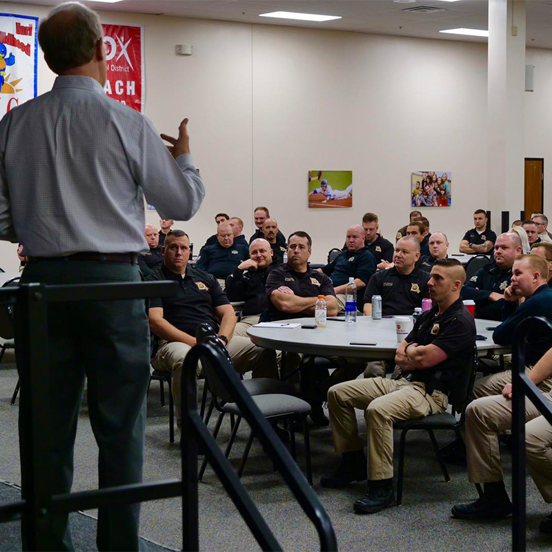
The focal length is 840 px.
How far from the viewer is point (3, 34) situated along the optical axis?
11.8 meters

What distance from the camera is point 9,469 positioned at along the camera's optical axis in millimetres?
4742

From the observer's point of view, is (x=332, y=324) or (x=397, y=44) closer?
(x=332, y=324)

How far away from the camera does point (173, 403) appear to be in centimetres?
564

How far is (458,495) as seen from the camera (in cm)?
436

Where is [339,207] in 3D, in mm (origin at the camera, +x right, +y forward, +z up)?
(1102, 14555, 1185)

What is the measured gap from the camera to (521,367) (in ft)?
8.56

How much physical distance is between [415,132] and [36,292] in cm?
1421

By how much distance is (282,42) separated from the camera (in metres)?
13.9

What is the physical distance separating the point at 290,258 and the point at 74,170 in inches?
166

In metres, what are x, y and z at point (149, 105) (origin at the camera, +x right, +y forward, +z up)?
(-1.94, 12.91, 2.61)

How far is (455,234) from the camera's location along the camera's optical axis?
15867 mm

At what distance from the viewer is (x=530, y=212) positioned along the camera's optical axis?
17.0 m

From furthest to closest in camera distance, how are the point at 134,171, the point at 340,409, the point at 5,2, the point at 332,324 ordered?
the point at 5,2 → the point at 332,324 → the point at 340,409 → the point at 134,171

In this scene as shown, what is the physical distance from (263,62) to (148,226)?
5.93 m

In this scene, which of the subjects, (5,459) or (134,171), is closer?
(134,171)

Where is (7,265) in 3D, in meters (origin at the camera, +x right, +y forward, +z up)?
(-3.80, 11.91, 0.14)

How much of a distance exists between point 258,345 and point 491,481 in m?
1.58

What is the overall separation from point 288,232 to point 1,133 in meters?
11.8

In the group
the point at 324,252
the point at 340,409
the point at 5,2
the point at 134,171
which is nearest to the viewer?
the point at 134,171

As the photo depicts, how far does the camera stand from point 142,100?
42.1 feet

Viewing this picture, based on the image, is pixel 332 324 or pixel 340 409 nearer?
pixel 340 409

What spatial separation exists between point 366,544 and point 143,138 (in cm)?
219
